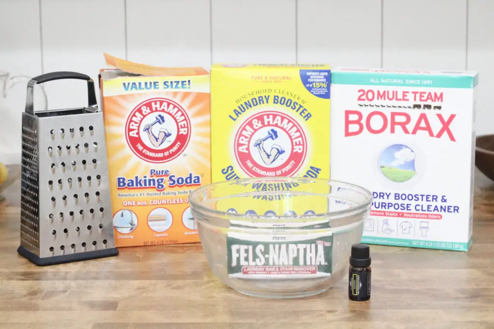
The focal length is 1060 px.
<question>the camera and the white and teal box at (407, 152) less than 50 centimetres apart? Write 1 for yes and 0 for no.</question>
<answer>0</answer>
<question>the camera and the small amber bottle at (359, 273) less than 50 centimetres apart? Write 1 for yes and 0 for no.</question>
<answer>0</answer>
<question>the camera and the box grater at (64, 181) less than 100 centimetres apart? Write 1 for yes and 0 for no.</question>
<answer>0</answer>
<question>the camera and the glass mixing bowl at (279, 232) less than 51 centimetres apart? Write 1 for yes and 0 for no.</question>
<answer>0</answer>
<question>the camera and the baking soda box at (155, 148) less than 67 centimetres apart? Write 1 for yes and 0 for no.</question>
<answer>0</answer>
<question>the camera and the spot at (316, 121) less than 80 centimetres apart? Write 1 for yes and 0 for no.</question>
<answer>0</answer>
